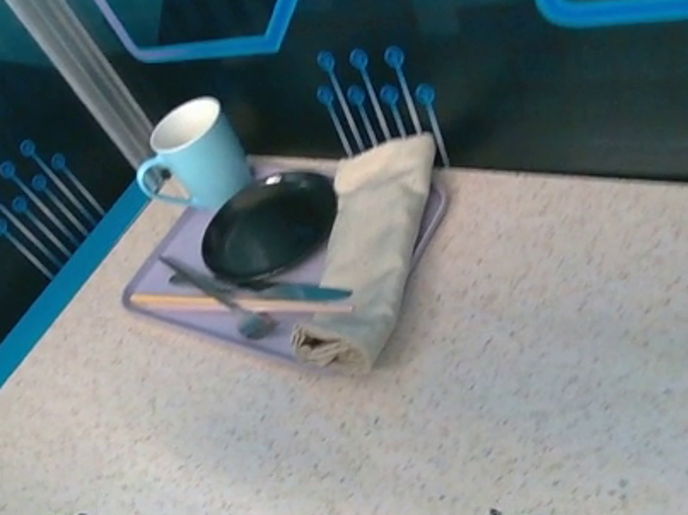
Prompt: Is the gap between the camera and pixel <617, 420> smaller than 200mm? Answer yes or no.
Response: no

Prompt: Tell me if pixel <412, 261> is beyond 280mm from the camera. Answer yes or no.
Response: yes

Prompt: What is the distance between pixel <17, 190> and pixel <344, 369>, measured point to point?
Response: 487mm

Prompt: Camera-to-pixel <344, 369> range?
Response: 527mm

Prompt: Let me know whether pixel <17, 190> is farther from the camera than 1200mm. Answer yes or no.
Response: no

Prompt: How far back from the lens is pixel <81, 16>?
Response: 762mm

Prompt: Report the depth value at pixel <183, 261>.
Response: 709mm

